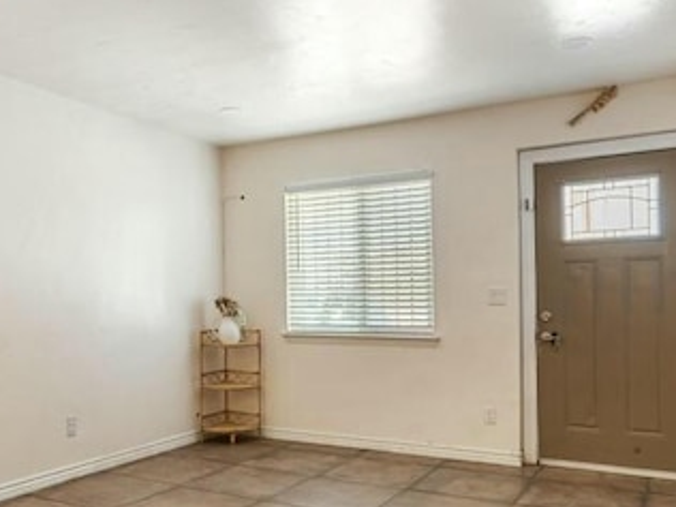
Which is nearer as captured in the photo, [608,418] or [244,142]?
[608,418]

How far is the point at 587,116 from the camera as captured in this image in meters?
4.62

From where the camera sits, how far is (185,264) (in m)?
5.34

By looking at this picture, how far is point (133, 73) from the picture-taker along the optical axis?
3900 mm

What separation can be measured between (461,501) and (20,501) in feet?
8.69

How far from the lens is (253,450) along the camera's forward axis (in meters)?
5.07

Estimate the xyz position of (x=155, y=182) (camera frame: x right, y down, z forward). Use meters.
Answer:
(-1.46, -0.55, 5.05)

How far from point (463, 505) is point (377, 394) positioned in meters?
1.51

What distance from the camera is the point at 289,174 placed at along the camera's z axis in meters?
5.59

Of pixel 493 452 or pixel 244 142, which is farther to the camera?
pixel 244 142

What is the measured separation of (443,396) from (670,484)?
1.52m

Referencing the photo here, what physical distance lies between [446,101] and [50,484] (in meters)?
3.76

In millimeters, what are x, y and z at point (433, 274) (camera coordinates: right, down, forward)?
(706, 176, 5025)

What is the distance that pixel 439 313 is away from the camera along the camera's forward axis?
16.3 ft

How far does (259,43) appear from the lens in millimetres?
3554

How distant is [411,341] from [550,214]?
1.35m

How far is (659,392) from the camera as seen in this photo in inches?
172

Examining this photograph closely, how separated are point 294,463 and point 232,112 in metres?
2.64

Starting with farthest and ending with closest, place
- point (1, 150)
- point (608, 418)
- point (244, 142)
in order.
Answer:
point (244, 142) > point (608, 418) > point (1, 150)

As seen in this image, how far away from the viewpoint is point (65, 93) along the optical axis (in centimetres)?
420

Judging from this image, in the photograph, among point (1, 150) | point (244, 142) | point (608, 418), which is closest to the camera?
point (1, 150)

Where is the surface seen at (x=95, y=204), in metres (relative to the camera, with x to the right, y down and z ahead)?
(-1.73, -0.35, 4.47)

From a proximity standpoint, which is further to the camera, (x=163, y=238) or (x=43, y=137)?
(x=163, y=238)
